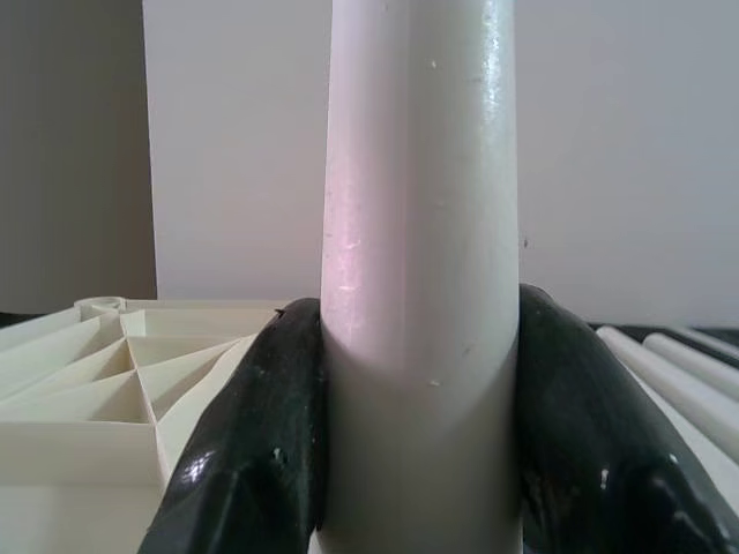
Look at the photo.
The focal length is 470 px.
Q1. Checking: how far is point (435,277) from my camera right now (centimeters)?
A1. 6.6

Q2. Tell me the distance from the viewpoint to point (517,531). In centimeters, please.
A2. 7.1

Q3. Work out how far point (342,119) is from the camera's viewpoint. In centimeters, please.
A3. 7.5

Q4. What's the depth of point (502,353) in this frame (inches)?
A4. 2.7

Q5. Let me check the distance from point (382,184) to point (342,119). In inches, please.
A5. 0.6

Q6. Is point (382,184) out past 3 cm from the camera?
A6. Yes

